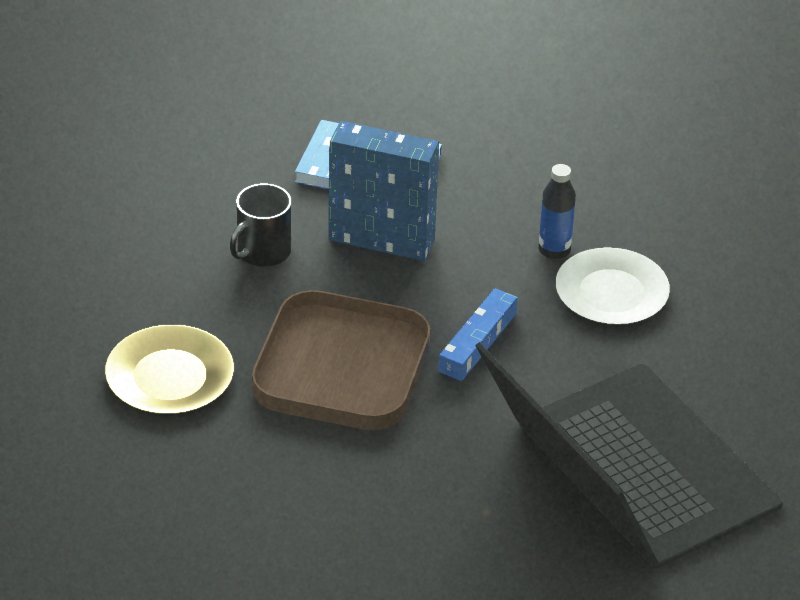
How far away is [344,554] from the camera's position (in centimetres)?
385.6

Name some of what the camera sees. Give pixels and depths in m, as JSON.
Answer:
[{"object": "mug", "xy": [262, 225], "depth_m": 4.251}, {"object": "plate", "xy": [612, 285], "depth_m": 4.291}]

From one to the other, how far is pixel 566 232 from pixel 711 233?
258 mm

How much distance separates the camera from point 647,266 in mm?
4313

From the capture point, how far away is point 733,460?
399.8 cm

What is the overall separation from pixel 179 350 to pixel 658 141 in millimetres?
948

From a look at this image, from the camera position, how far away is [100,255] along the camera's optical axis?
170.05 inches

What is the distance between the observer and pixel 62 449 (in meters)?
4.00

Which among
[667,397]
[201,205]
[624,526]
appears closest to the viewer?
[624,526]

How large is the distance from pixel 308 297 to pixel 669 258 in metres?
0.59

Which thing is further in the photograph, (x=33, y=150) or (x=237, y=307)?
(x=33, y=150)

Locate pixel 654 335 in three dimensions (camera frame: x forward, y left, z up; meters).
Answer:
(4.213, -0.398, -0.055)

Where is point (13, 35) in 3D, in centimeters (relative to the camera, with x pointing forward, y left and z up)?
(474.5, 68.0, 46.5)

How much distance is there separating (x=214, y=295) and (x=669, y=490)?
806 millimetres

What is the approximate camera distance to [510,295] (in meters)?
4.22

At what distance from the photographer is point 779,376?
13.622ft

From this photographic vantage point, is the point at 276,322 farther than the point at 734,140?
No

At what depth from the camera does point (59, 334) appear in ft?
13.71
